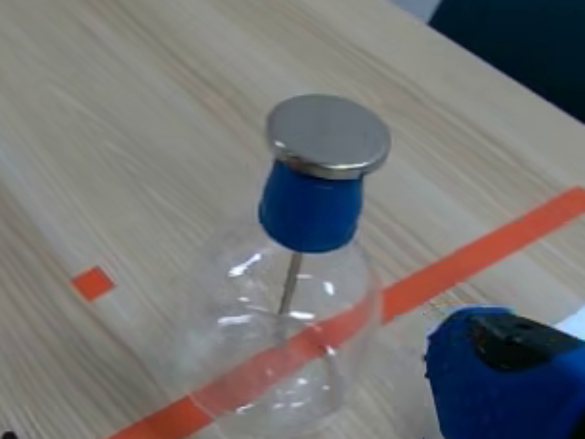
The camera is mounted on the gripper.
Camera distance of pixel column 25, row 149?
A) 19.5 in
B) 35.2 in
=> A
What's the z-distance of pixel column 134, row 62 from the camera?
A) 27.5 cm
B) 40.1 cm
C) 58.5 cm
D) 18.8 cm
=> C
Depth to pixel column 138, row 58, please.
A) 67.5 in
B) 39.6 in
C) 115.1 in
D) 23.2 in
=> D
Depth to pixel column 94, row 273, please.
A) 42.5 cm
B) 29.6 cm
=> A
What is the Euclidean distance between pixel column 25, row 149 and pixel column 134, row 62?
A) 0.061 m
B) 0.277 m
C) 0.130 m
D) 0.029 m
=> C
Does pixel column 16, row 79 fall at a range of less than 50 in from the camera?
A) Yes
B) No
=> A
